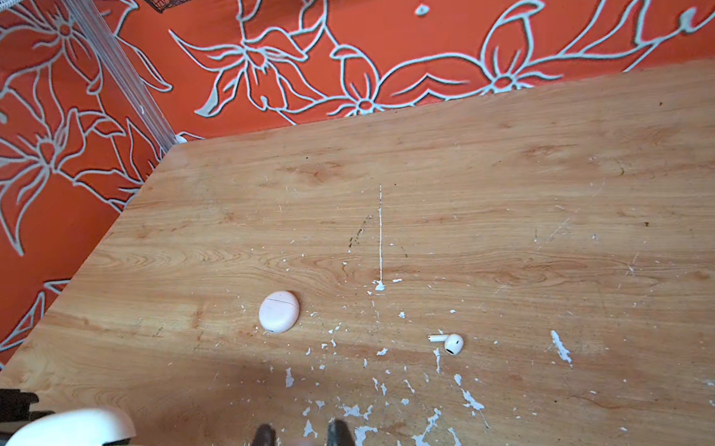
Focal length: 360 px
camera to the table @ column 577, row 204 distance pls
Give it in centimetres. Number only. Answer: 44.5
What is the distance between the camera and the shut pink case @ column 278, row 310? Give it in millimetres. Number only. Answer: 409
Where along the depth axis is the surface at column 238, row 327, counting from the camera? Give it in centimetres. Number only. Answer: 43.0
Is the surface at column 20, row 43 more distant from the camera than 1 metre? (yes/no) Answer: no
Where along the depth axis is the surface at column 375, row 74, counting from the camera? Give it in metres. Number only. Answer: 0.680
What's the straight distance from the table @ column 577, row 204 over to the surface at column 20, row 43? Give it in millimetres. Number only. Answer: 891
